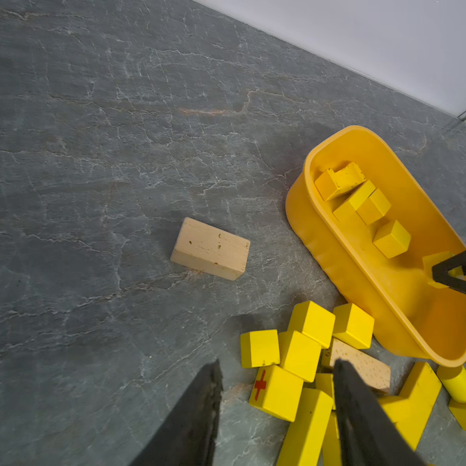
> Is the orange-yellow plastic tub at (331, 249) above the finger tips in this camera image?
yes
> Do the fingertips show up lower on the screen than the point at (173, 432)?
no
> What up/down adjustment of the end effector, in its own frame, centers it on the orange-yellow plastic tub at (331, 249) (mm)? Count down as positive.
43
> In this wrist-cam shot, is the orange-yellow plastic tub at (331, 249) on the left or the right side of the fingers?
right
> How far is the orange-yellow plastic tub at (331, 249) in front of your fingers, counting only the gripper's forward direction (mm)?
156
